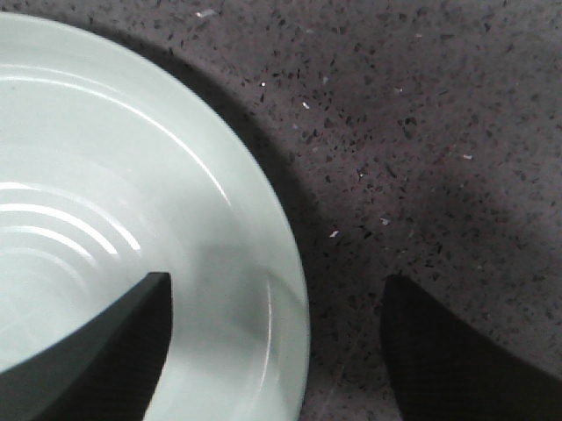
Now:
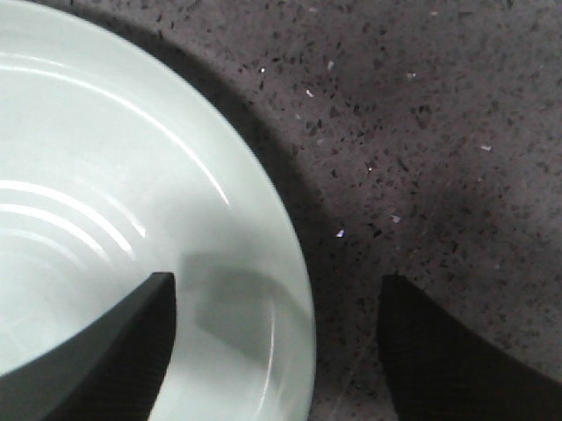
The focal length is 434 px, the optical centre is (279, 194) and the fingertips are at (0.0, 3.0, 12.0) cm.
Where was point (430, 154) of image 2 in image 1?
[416, 162]
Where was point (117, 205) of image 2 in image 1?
[126, 205]
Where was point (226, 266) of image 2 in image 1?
[228, 262]
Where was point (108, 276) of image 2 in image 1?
[117, 272]
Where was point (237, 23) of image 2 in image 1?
[241, 42]
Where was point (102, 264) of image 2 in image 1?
[111, 260]
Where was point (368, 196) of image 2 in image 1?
[359, 200]
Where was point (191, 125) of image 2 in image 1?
[197, 133]
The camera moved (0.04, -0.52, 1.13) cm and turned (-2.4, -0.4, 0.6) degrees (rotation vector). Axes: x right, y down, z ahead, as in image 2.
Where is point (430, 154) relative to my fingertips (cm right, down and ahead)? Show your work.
Match in image 1: (416, 162)
Lens distortion: small
Without the rotation = (416, 162) rotated by (2.4, 0.4, -0.6) degrees = (419, 142)
Disparity in y = 142 - 154 = -12 px
Pixels from centre = 142 - 194 = -52 px
Depth = (focal length * move down - pixels from centre * move ahead) / disparity = (434 * (-0.52) - (-52) * 1.13) / (-12) = (-225.68 - (-58.76)) / (-12) = -166.92 / (-12) = 13.9 cm
Right of the camera = (x - centre x) * depth / focal length = (430 - 279) * 13.9 / 434 = 4.8 cm
Down from the camera = (y - centre y) * depth / focal length = (154 - 194) * 13.9 / 434 = -1.3 cm
From the fingertips = (right, down, depth) - fingertips = (4.8, -1.3, 13.9) - (0.0, 3.0, 12.0) = (4.8, -4.3, 1.9) cm
Between the fingers? no
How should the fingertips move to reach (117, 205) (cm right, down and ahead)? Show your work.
Match in image 1: (126, 205)
Lens distortion: small
Without the rotation = (126, 205) rotated by (2.4, 0.4, -0.6) degrees = (129, 188)
Disparity in y = 188 - 205 = -17 px
Pixels from centre = 188 - 194 = -6 px
Depth = (focal length * move down - pixels from centre * move ahead) / disparity = (434 * (-0.52) - (-6) * 1.13) / (-17) = (-225.68 - (-6.78)) / (-17) = -218.9 / (-17) = 12.9 cm
Right of the camera = (x - centre x) * depth / focal length = (117 - 279) * 12.9 / 434 = -4.8 cm
Down from the camera = (y - centre y) * depth / focal length = (205 - 194) * 12.9 / 434 = 0.3 cm
From the fingertips = (right, down, depth) - fingertips = (-4.8, 0.3, 12.9) - (0.0, 3.0, 12.0) = (-4.8, -2.7, 0.9) cm
Between the fingers? no
